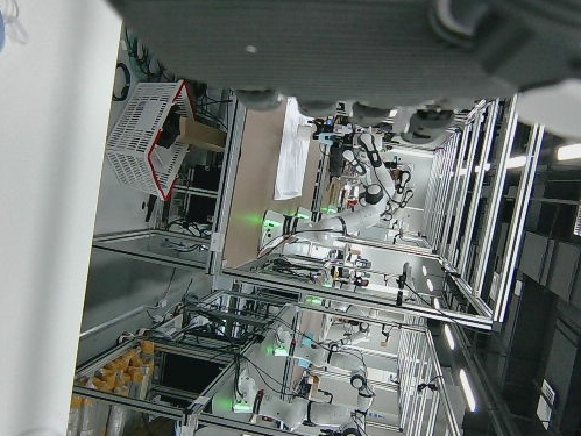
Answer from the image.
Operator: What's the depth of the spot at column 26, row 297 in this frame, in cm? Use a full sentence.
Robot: The spot at column 26, row 297 is at a depth of 98.4 centimeters.
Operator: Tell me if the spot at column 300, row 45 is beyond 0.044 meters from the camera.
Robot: Yes.
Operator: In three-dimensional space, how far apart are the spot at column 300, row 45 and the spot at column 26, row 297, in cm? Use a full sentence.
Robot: Measured point to point, the spot at column 300, row 45 and the spot at column 26, row 297 are 101.6 centimeters apart.
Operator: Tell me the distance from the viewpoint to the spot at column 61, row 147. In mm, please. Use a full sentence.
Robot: Seen from the camera, the spot at column 61, row 147 lies at a depth of 995 millimeters.
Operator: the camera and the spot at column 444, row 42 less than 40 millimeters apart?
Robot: No.
